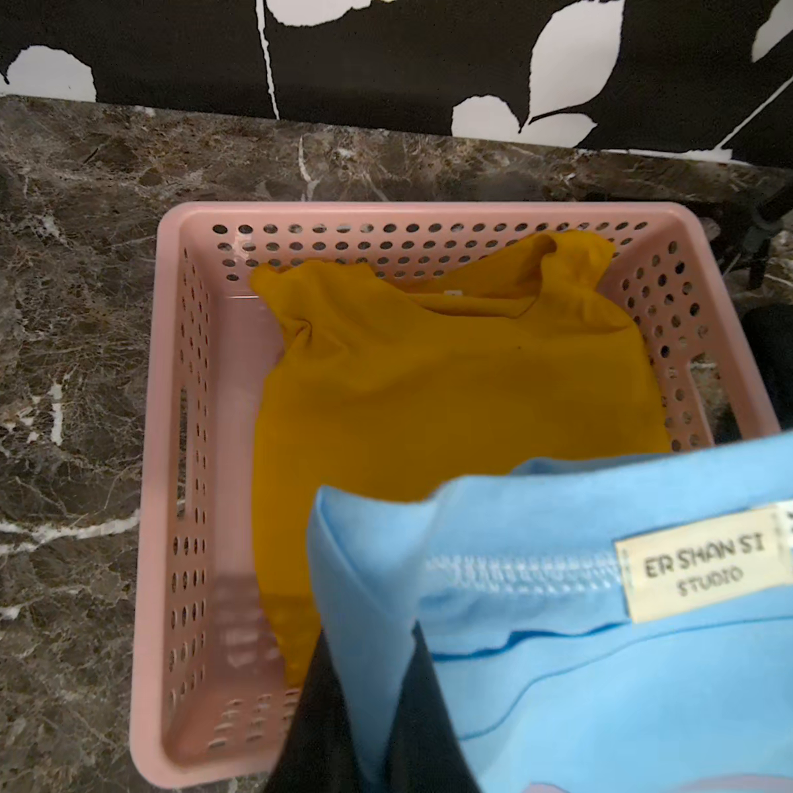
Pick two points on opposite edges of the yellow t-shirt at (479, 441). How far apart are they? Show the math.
True size ≈ 27.8 cm
Endpoints: (253, 481), (663, 409)
Size in the image = √((663 - 253)² + (481 - 409)²) = 416 px
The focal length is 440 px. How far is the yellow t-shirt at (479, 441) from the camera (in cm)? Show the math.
Depth = focal length · true size / size in the image = 440 · 27.8 / 416 = 29.4 cm
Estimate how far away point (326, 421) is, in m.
0.279
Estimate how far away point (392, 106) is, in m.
0.386
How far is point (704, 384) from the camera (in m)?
0.304
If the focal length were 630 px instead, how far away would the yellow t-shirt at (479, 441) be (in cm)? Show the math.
Depth = focal length · true size / size in the image = 630 · 27.8 / 416 = 42.1 cm
